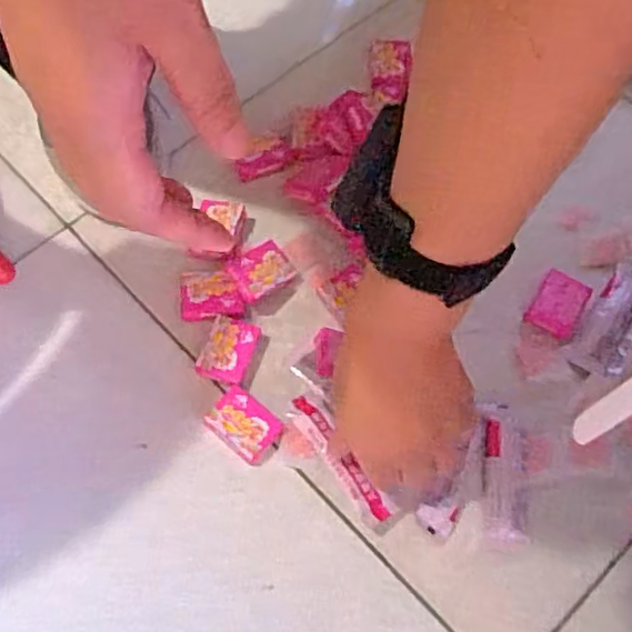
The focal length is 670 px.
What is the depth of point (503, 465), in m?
0.512
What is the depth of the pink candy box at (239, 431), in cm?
51.6
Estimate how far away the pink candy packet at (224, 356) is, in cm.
53.5
